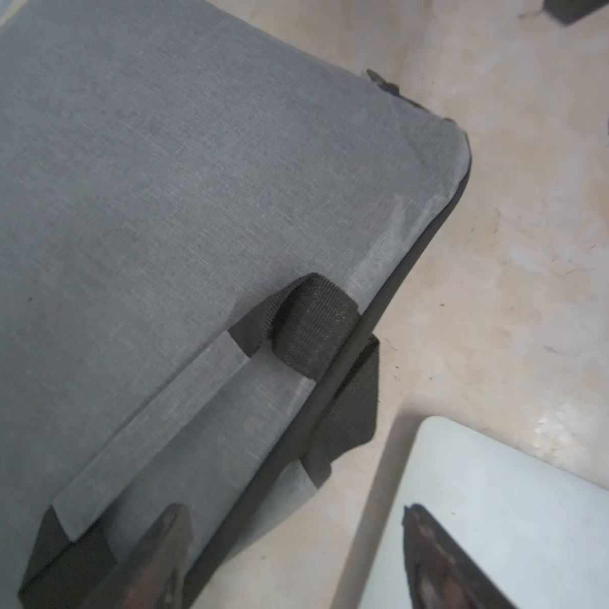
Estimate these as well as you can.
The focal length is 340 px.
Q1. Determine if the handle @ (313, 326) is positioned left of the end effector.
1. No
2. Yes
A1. 1

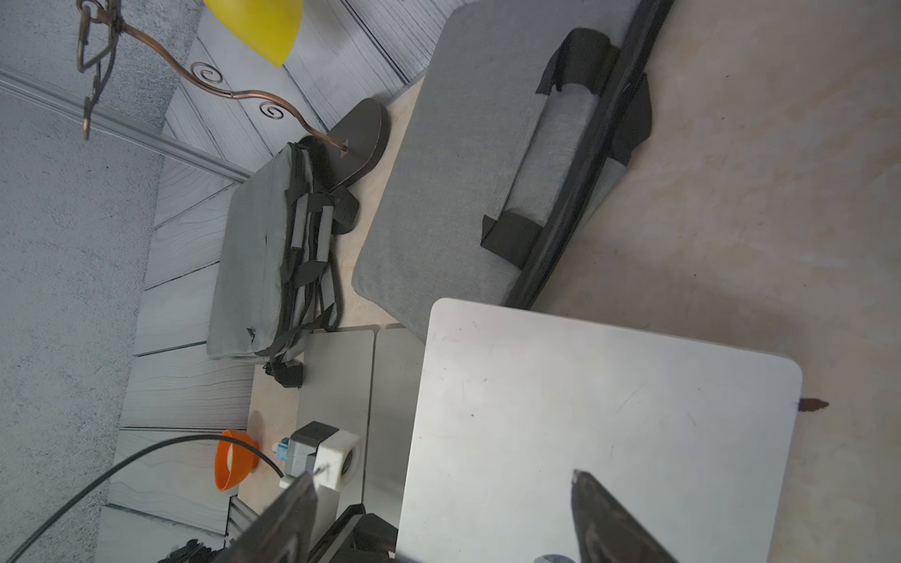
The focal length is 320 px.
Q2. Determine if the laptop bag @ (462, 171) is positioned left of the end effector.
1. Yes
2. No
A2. 2

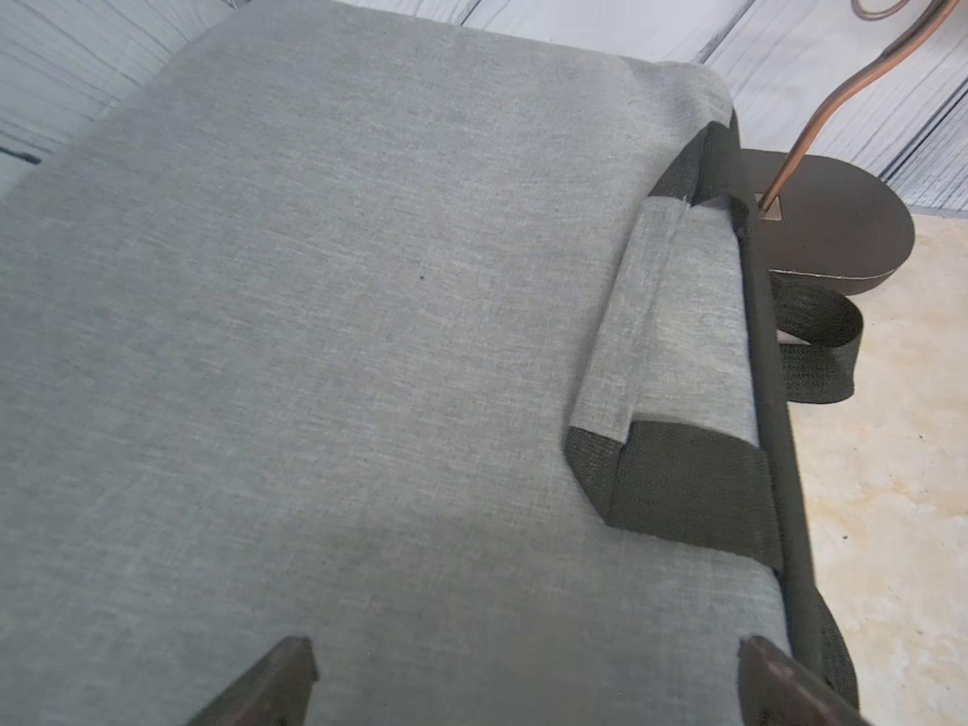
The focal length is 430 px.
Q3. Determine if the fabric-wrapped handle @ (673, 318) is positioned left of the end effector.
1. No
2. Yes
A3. 1

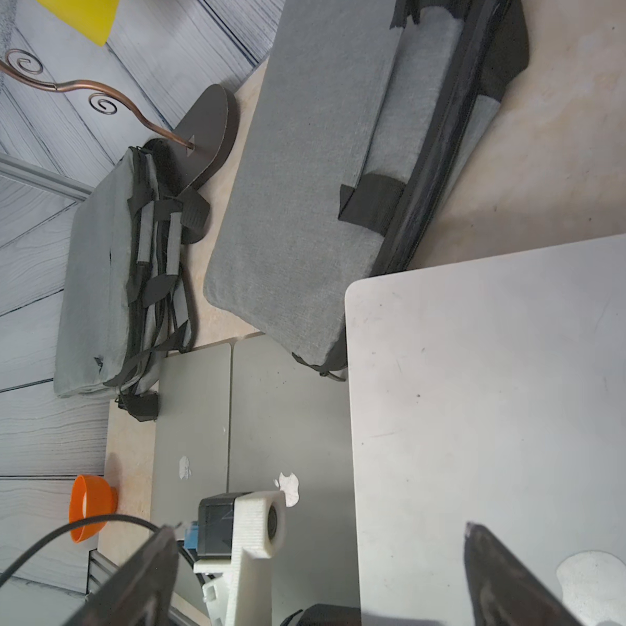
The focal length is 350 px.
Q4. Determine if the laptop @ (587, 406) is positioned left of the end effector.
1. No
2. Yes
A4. 1

